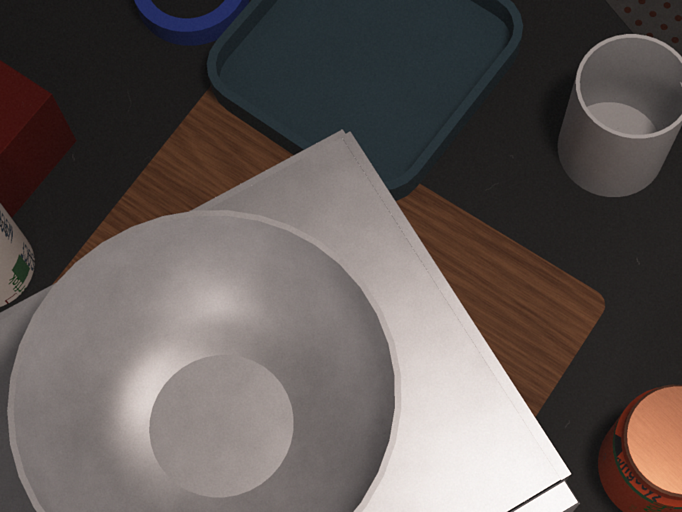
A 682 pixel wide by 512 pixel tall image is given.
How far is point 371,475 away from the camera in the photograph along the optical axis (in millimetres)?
602

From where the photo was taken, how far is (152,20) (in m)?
1.117

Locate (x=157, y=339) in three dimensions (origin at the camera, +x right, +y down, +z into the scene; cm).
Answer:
(-9.6, 4.4, 67.3)

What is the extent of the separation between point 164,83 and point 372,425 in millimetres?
574

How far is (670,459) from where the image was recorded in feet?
2.918

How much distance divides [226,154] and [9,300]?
21.7 cm

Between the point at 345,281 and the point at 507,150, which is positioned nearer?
the point at 345,281

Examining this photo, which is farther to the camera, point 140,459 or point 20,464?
point 140,459

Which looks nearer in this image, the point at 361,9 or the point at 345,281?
the point at 345,281

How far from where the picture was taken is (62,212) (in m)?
1.083

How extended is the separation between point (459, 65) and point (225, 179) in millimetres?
226

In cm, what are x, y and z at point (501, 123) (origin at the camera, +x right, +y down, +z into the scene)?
(13.7, -11.3, 109.8)

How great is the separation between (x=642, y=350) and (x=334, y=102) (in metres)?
0.333

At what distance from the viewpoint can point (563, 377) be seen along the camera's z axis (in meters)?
1.018

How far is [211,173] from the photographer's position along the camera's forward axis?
1.090 meters

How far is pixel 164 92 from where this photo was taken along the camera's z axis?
111.9 cm

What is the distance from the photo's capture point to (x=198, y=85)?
3.676 ft
